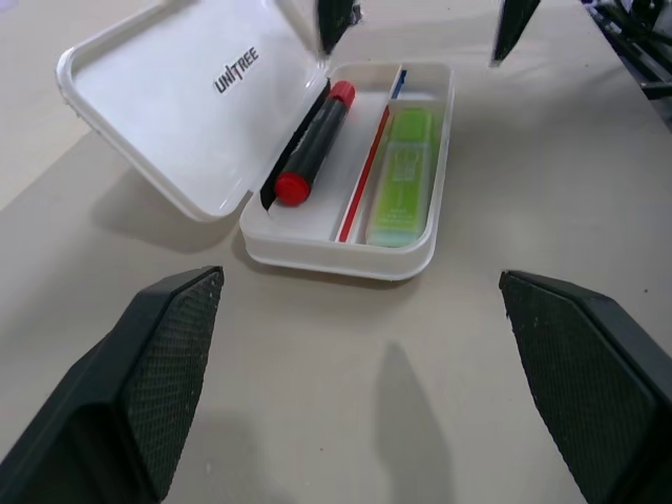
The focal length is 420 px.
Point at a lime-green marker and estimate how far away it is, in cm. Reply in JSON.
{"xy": [397, 221], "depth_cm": 18.7}
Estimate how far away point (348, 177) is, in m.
0.238
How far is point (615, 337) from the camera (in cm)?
6.7
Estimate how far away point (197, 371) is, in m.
0.085
